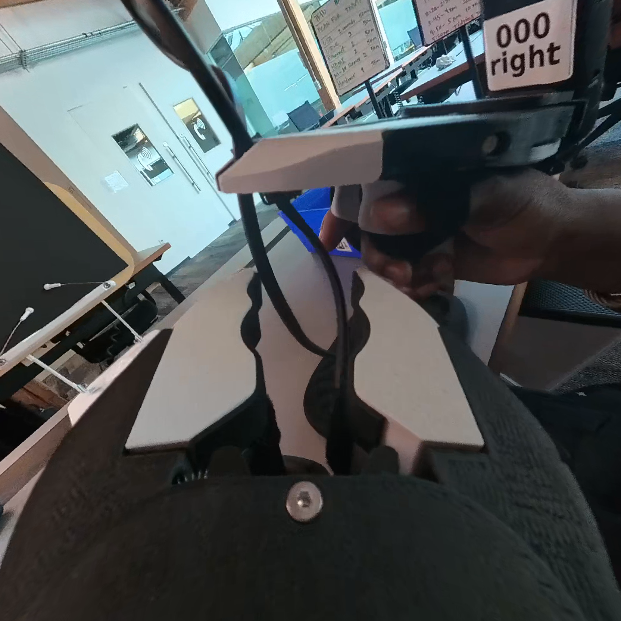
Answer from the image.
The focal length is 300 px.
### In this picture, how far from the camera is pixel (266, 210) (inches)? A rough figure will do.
192

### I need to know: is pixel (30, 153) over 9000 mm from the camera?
No.

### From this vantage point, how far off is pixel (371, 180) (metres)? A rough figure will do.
0.10

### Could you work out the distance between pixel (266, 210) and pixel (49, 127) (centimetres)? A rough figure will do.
292

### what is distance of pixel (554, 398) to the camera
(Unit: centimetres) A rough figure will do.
28

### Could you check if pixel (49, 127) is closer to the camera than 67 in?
No.

